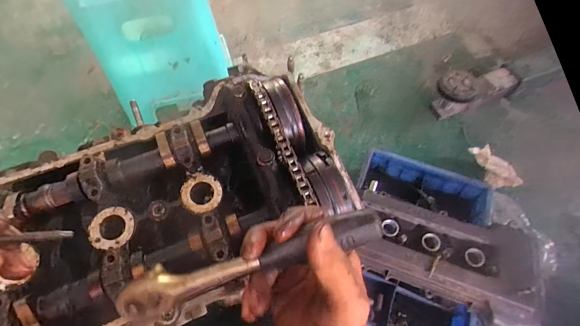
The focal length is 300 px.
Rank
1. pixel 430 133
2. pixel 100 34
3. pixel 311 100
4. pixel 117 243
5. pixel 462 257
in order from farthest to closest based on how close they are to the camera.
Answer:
pixel 311 100 > pixel 430 133 > pixel 100 34 > pixel 462 257 > pixel 117 243

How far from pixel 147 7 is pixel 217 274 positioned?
0.670 meters

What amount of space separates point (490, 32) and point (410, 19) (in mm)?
288

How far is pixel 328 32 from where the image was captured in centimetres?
124.5

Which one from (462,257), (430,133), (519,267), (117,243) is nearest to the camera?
(117,243)

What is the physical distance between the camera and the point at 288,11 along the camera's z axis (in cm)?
135.2

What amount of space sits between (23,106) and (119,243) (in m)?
1.083

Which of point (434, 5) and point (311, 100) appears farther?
point (434, 5)

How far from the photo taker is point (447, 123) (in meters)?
0.895

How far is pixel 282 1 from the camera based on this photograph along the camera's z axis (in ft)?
4.476

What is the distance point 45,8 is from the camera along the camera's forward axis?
4.303ft

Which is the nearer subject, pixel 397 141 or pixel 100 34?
pixel 100 34

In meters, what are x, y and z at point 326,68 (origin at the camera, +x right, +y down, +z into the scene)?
(0.138, -0.355, 1.135)

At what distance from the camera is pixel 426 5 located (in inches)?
47.90

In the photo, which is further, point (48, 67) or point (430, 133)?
point (48, 67)

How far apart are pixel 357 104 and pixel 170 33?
605 millimetres

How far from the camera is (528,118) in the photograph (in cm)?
87.5

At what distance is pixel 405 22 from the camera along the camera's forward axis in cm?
119.1

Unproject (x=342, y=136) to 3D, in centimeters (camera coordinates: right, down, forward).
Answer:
(17.1, -8.5, 98.5)

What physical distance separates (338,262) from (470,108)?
3.007ft

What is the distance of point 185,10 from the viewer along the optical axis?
27.22 inches

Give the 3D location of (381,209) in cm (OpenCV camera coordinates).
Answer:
(20.0, 10.1, 66.4)

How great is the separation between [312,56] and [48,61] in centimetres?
98.7
